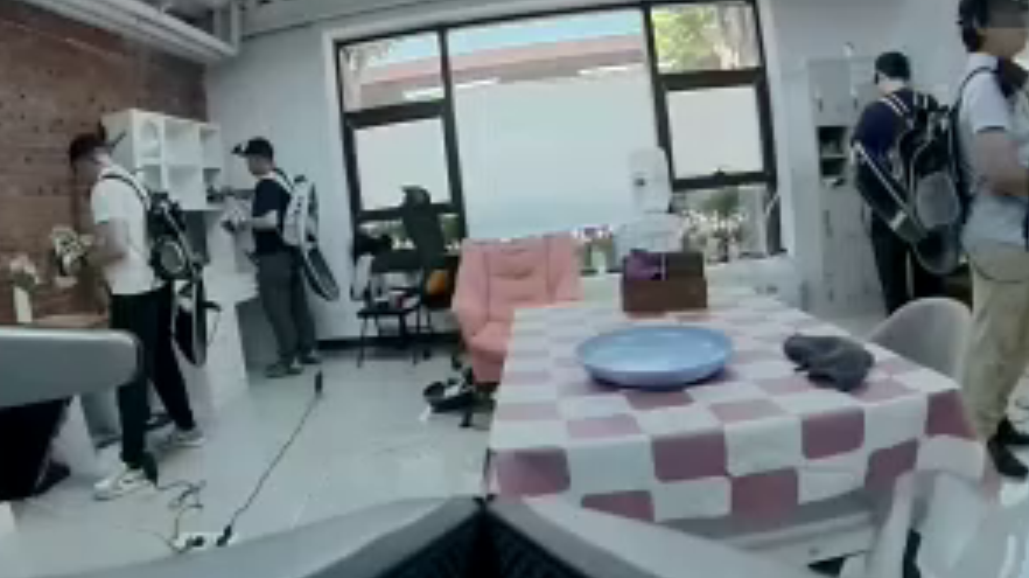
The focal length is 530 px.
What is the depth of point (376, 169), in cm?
445.2
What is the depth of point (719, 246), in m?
4.210
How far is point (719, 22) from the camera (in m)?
4.081
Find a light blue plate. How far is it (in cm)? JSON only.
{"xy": [659, 355], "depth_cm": 84.7}
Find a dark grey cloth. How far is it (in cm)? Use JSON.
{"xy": [831, 362], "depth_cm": 62.9}
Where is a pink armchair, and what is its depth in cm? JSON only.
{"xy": [505, 274], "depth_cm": 295.8}
